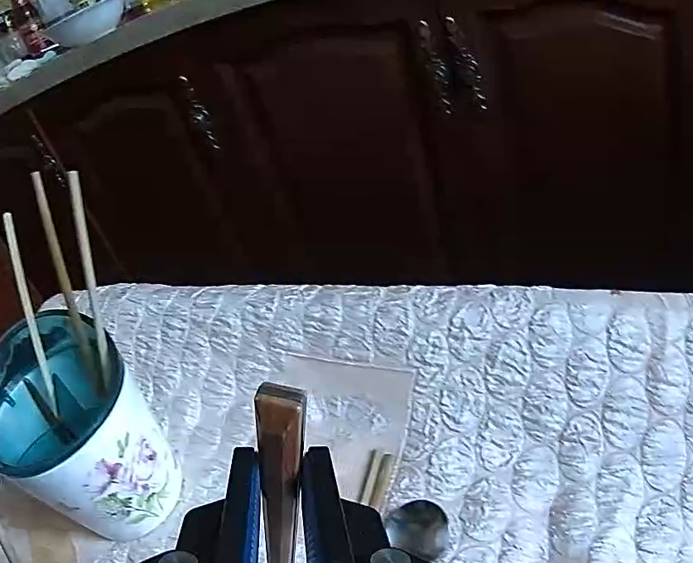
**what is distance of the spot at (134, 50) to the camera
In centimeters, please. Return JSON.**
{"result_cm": 75.3}

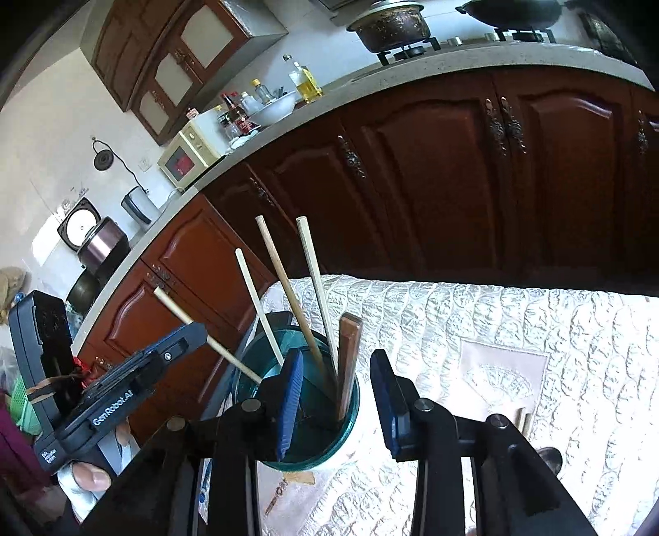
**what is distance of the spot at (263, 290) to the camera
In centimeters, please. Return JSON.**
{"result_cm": 138.0}

